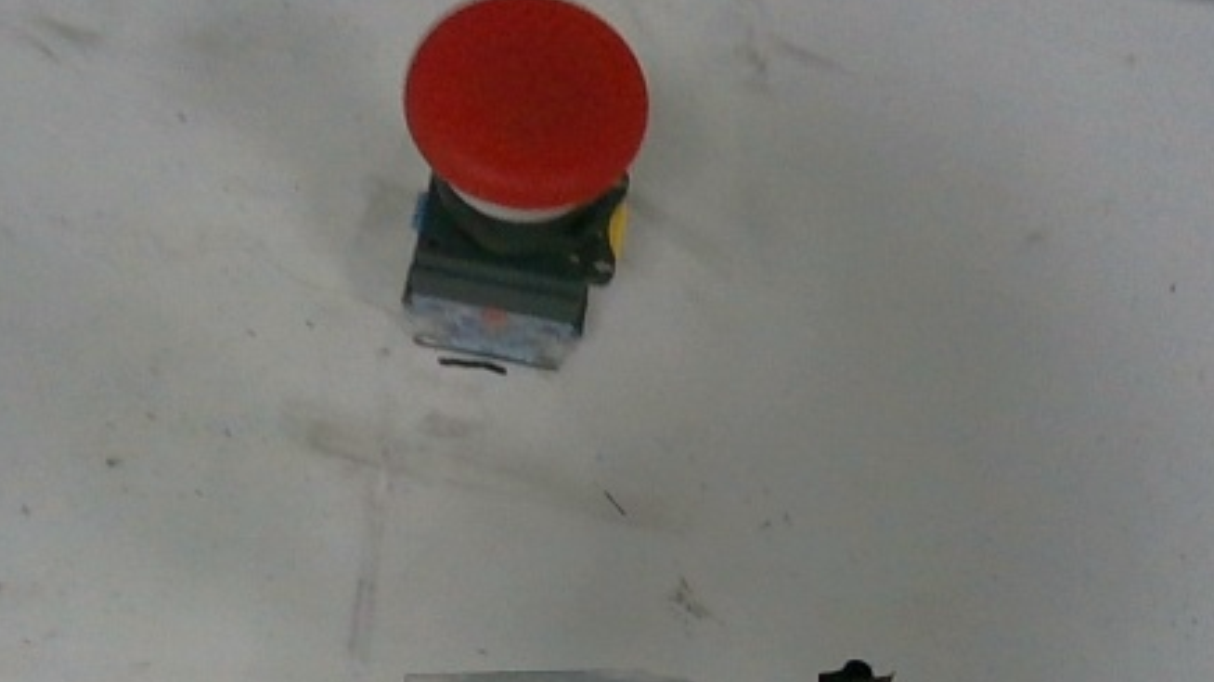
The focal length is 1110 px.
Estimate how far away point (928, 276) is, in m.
0.256
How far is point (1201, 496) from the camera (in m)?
0.247
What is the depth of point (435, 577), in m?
0.228
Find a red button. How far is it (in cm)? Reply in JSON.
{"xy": [527, 93], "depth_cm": 17.5}
